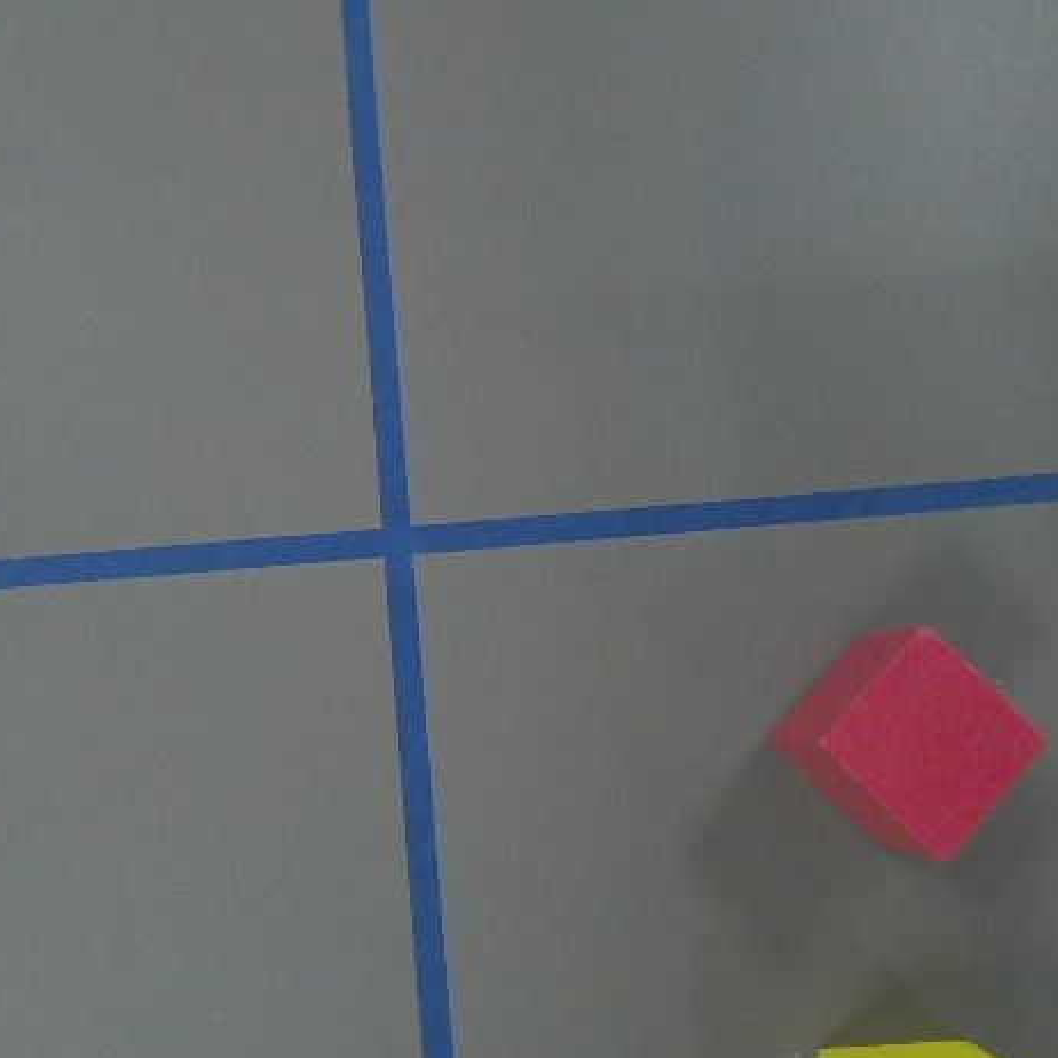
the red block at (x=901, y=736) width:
6.2 cm
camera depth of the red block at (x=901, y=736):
31.2 cm
